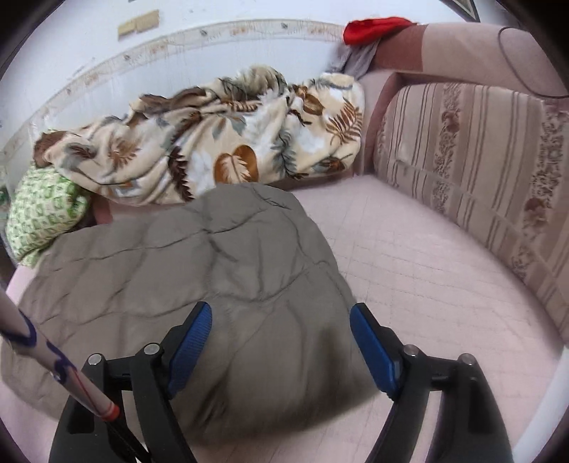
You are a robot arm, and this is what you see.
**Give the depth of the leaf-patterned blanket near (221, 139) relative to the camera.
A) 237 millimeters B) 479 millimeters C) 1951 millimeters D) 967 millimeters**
B)

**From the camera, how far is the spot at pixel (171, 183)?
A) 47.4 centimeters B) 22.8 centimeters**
A)

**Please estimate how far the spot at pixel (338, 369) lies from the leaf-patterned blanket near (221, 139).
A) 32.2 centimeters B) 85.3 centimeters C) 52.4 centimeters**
C)

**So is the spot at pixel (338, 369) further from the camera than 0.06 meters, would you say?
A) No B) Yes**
B)

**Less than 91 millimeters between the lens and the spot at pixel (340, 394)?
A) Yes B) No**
B)

